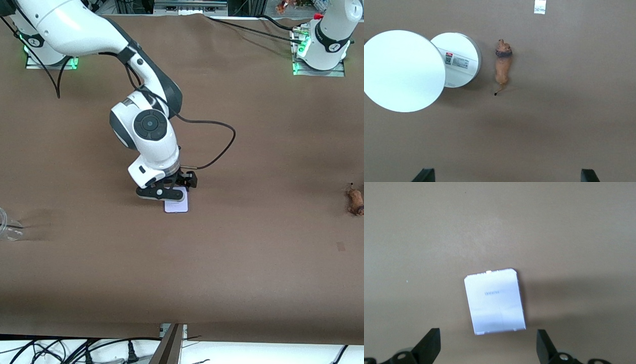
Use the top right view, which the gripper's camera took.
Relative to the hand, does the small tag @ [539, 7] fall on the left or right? right
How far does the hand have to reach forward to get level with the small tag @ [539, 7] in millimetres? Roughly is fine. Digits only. 390
